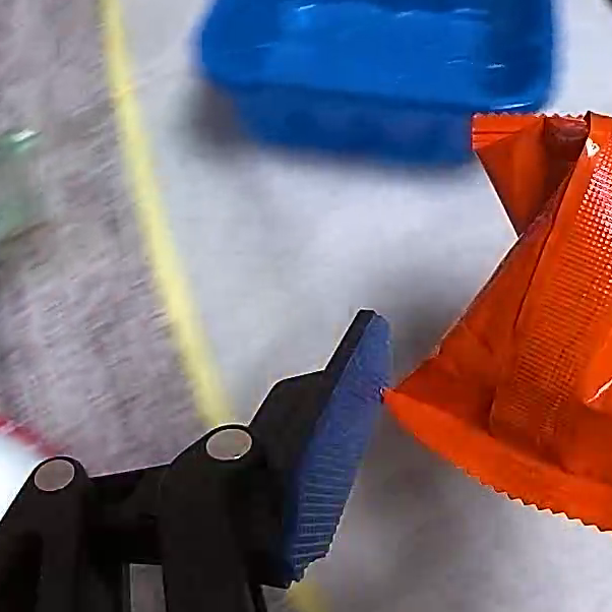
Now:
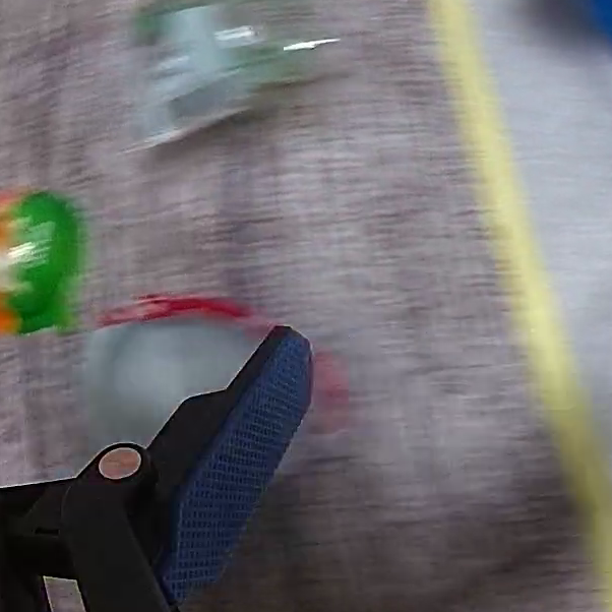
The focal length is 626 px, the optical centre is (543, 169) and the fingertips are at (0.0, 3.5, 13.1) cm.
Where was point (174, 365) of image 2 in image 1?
out of view
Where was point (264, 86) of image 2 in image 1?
out of view
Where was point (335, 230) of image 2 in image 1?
[64, 347]
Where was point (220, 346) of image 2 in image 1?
[1, 451]
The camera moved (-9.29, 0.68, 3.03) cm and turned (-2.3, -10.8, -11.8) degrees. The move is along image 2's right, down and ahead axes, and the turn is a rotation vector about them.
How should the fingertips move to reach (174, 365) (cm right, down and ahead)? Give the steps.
In image 1: out of view, so can't triangulate
Estimated depth ≈ 13.7 cm
Right of the camera ≈ -9.6 cm
Down from the camera ≈ 5.1 cm
From the fingertips = (right, down, depth) - fingertips = (-9.6, 5.1, 13.7) - (0.0, 3.5, 13.1) = (-9.6, 1.6, 0.6) cm
Between the fingers? no
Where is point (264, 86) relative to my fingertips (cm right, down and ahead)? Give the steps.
In image 1: out of view, so can't triangulate
Estimated depth ≈ 17.4 cm
Right of the camera ≈ -8.4 cm
Down from the camera ≈ -2.5 cm
From the fingertips = (right, down, depth) - fingertips = (-8.4, -2.5, 17.4) - (0.0, 3.5, 13.1) = (-8.4, -6.0, 4.3) cm
Between the fingers? no
